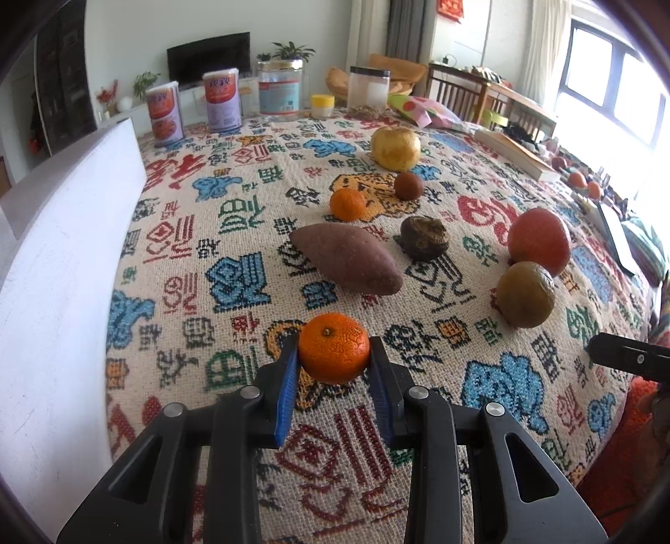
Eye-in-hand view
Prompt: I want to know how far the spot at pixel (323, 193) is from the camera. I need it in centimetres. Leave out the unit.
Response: 25.5

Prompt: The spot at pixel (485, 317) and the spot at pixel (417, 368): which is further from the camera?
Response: spot at pixel (485, 317)

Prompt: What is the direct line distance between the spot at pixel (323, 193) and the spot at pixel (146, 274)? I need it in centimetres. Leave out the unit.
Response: 18.5

